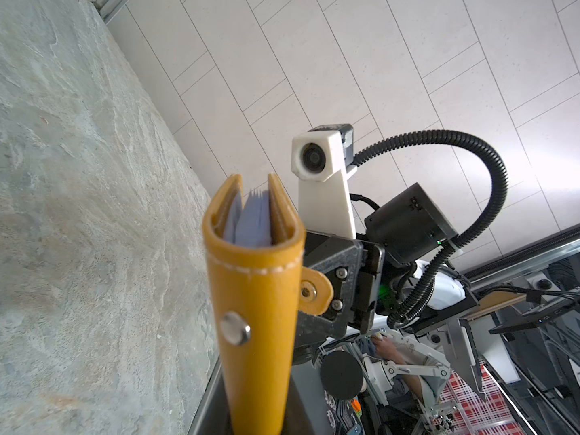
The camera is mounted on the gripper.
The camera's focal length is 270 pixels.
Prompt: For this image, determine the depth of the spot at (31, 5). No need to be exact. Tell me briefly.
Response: About 0.40 m.

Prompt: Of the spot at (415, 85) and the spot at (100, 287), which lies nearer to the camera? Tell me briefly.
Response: The spot at (100, 287) is closest.

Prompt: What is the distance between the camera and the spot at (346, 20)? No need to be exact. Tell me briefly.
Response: Maybe 0.63 m.

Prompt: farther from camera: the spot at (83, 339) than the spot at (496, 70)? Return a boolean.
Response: false

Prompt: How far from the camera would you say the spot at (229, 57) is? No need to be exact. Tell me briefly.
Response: It's roughly 0.66 m from the lens.

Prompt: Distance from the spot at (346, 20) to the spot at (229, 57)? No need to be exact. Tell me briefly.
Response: It comes to 0.28 m.

